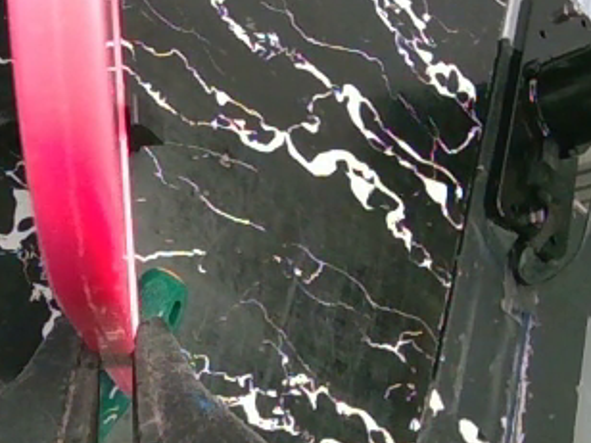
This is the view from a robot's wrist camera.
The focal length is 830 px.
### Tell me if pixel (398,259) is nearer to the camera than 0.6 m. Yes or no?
Yes.

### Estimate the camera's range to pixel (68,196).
Around 8.8 cm.

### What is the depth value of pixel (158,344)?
Roughly 11.7 cm.

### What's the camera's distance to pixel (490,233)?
Roughly 52.9 cm from the viewpoint.

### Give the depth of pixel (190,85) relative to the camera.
Its depth is about 39.8 cm.

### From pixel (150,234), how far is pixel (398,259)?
Around 15.9 cm.

